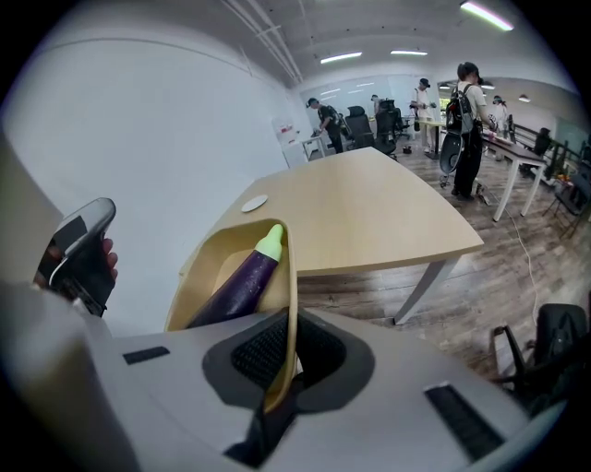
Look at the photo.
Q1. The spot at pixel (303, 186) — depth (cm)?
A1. 64.2 cm

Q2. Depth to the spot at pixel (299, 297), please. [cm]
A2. 100.6 cm

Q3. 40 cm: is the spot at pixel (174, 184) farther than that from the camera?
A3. yes

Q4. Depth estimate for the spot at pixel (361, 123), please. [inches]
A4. 64.7 in

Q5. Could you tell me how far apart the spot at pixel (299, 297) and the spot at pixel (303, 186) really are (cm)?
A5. 78.9 cm

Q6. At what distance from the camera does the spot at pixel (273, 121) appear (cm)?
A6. 163.1 cm

